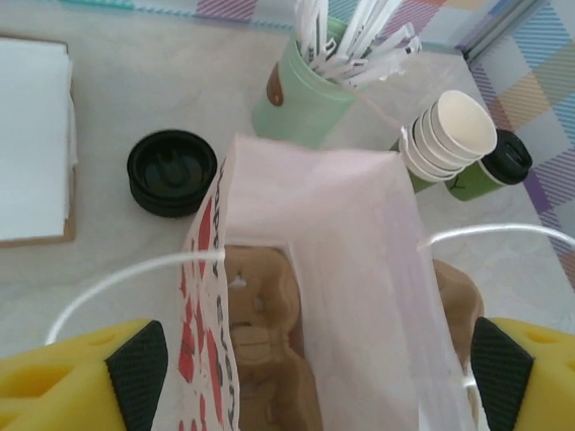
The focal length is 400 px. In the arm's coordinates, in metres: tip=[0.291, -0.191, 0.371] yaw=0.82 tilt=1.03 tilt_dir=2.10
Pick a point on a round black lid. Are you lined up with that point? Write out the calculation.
Round black lid: pixel (171, 162)
Going straight down, the gripper lands at: (157, 393)
Gap right in the image ~ -0.028 m (as if seen from straight overhead; perspective puts the point's pixel right of the landing spot)
Gap up in the image ~ 0.222 m
Image right, in the arm's axes = (cos(yaw), sin(yaw)) = (cos(0.82), sin(0.82)) = (0.682, 0.731)
Image up, in the arm's axes = (-sin(yaw), cos(yaw)) = (-0.731, 0.682)
Move = gap right * image right + gap up * image up = -0.028 * (0.682, 0.731) + 0.222 * (-0.731, 0.682) = (-0.181, 0.131) m
Goal = tip + move = (0.291, -0.191) + (-0.181, 0.131) = (0.110, -0.060) m
Distance to move = sqrt((-0.181)**2 + 0.131**2) = 0.223 m
Lined up (within 0.02 m)? 0.223 >= 0.02, so no
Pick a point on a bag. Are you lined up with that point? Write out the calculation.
Bag: pixel (338, 210)
Going straight down, the gripper lands at: (157, 393)
Gap right in the image ~ 0.104 m
Gap up in the image ~ 0.134 m
Image right, in the arm's axes = (cos(yaw), sin(yaw)) = (cos(0.82), sin(0.82)) = (0.682, 0.731)
Image up, in the arm's axes = (-sin(yaw), cos(yaw)) = (-0.731, 0.682)
Move = gap right * image right + gap up * image up = 0.104 * (0.682, 0.731) + 0.134 * (-0.731, 0.682) = (-0.027, 0.167) m
Goal = tip + move = (0.291, -0.191) + (-0.027, 0.167) = (0.264, -0.024) m
Distance to move = sqrt((-0.027)**2 + 0.167**2) = 0.169 m
Lined up (within 0.02 m)? 0.169 >= 0.02, so no
